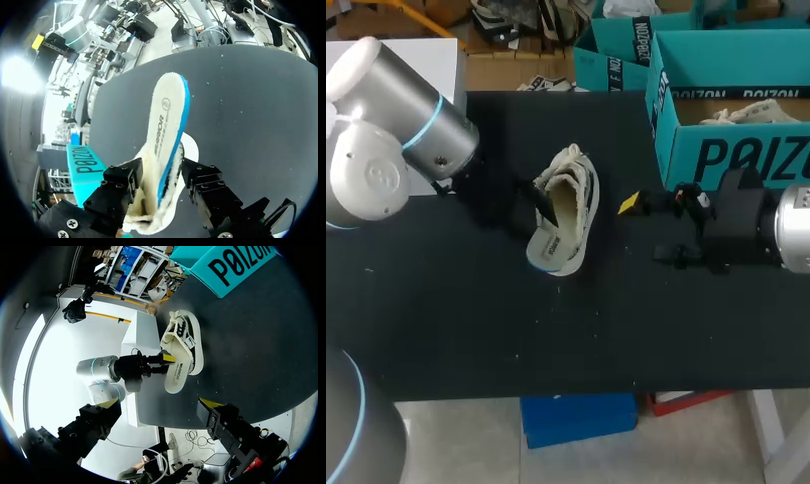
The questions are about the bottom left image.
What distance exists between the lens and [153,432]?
62.65 inches

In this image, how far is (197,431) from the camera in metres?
1.059

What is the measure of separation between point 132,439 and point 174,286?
2.700m

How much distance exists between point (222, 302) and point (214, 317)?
0.214 ft

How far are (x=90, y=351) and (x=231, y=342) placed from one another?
1.811m

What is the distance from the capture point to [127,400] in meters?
1.525

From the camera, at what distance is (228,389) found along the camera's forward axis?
228 mm

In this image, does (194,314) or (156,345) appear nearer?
(194,314)

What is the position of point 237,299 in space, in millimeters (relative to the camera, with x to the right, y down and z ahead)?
(234, -197, 207)

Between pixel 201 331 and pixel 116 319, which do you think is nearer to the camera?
pixel 201 331

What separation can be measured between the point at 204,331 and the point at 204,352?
0.242 ft

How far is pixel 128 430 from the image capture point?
1.381 metres

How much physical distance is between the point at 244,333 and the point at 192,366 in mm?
181

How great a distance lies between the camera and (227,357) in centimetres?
24.6

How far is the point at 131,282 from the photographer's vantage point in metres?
1.583

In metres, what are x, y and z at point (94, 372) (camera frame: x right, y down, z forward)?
(-0.223, 0.027, 0.304)

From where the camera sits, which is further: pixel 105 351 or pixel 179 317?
pixel 105 351

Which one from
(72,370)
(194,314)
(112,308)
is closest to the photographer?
(194,314)

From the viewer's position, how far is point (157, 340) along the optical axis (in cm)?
57.5

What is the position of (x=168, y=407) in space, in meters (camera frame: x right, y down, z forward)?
(0.037, 0.192, 0.433)

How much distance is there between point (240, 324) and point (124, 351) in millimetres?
820

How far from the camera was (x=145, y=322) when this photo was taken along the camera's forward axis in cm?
59.0

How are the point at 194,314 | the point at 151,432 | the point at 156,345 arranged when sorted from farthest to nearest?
the point at 151,432 → the point at 156,345 → the point at 194,314
